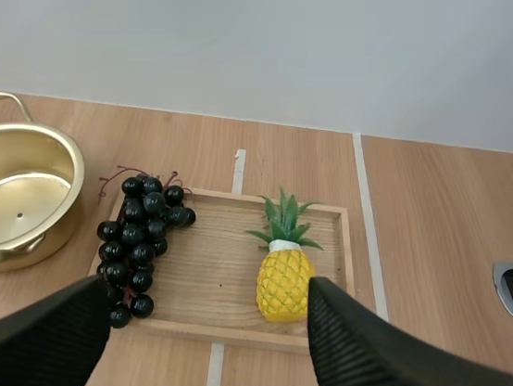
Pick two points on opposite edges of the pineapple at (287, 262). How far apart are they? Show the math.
Physical size ≈ 11.7 cm
Edges: (279, 202), (295, 320)
Apparent size = √((295 - 279)² + (320 - 202)²) = 119 px
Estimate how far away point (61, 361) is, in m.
0.088
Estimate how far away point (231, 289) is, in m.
0.365
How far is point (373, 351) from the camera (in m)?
0.070
